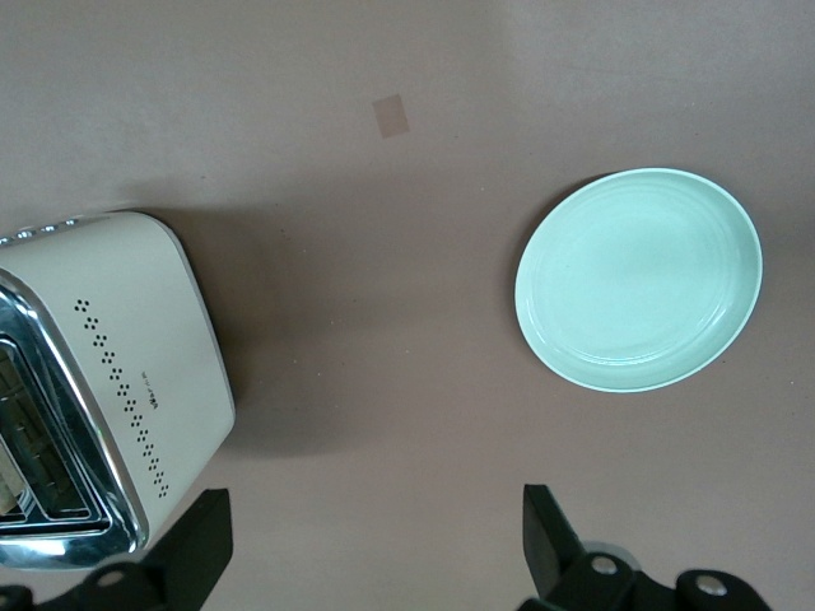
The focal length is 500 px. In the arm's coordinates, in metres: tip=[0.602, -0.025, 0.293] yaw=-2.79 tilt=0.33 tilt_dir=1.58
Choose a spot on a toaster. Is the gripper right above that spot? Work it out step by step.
Toaster: at (115, 381)
Where the gripper would land: (436, 251)
Gap right in the picture ≈ -0.217 m
Gap up in the picture ≈ -0.054 m
Picture right, in the arm's axes = (cos(yaw), sin(yaw)) = (cos(-2.79), sin(-2.79)) = (-0.939, -0.344)
Picture up, in the arm's axes = (-sin(yaw), cos(yaw)) = (0.344, -0.939)
Move = gap right × picture right + gap up × picture up = -0.217 × (-0.939, -0.344) + (-0.054) × (0.344, -0.939) = (0.185, 0.125) m
Target = tip + move = (0.602, -0.025) + (0.185, 0.125) = (0.787, 0.100) m
Length of the move = √(0.185² + 0.125²) = 0.223 m
Lined up (within 0.02 m)? 0.223 ≥ 0.02, so no
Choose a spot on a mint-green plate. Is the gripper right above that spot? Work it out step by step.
Mint-green plate: at (637, 280)
Where the gripper would land: (436, 251)
Gap right in the picture ≈ 0.174 m
Gap up in the picture ≈ -0.023 m
Picture right, in the arm's axes = (cos(yaw), sin(yaw)) = (cos(-2.79), sin(-2.79)) = (-0.939, -0.344)
Picture up, in the arm's axes = (-sin(yaw), cos(yaw)) = (0.344, -0.939)
Move = gap right × picture right + gap up × picture up = 0.174 × (-0.939, -0.344) + (-0.023) × (0.344, -0.939) = (-0.171, -0.038) m
Target = tip + move = (0.602, -0.025) + (-0.171, -0.038) = (0.431, -0.063) m
Length of the move = √((-0.171)² + (-0.038)²) = 0.175 m
Lined up (within 0.02 m)? 0.175 ≥ 0.02, so no
